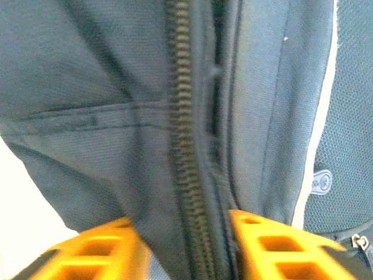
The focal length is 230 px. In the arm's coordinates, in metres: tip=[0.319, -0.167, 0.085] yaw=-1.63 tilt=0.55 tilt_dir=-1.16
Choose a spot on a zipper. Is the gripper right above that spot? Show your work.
Zipper: pixel (181, 146)
Spot straight below the gripper: (185, 221)
Offset right in the picture ≈ -0.011 m
Offset up in the picture ≈ 0.036 m
Picture right, in the arm's axes = (cos(yaw), sin(yaw)) = (cos(-1.63), sin(-1.63)) = (-0.059, -0.998)
Picture up, in the arm's axes = (-sin(yaw), cos(yaw)) = (0.998, -0.059)
Move = offset right * picture right + offset up * picture up = -0.011 * (-0.059, -0.998) + 0.036 * (0.998, -0.059) = (0.037, 0.009) m
Goal = tip + move = (0.319, -0.167) + (0.037, 0.009) = (0.356, -0.158) m
Distance to move = sqrt(0.037^2 + 0.009^2) = 0.038 m
Lined up (within 0.02 m)? 0.038 >= 0.02, so no
